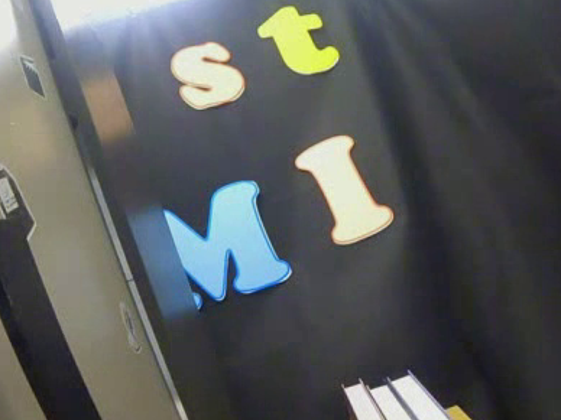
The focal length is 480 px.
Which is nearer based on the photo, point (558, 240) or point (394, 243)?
point (558, 240)

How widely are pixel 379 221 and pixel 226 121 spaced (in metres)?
0.470

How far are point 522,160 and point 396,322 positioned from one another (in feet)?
1.652

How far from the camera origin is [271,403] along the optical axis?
0.939 m

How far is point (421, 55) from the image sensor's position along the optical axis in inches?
43.33

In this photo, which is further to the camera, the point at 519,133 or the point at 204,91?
the point at 204,91

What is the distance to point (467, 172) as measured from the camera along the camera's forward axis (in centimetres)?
101.6

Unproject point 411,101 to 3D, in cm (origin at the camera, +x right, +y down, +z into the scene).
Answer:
(34.3, -31.7, 112.4)

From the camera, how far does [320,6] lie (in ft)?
4.312

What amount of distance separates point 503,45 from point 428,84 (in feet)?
0.949

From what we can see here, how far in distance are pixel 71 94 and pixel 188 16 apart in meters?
1.024

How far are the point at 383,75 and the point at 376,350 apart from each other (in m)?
0.804

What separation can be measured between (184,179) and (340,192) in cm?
37.6

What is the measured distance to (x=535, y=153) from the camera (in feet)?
2.736

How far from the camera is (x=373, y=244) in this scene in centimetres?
107.9

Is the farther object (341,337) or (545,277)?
(341,337)

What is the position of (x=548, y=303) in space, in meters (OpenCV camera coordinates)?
(0.574, 0.189, 0.828)

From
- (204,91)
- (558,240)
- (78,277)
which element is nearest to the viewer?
(78,277)

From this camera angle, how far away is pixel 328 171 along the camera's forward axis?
1.133m

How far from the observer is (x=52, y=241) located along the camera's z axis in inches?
10.48

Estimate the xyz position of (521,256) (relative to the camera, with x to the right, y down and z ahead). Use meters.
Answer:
(0.526, 0.089, 0.893)

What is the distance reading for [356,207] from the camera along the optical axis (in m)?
1.105

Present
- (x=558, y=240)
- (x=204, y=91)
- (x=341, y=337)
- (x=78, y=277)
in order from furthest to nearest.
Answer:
(x=204, y=91) > (x=341, y=337) > (x=558, y=240) > (x=78, y=277)
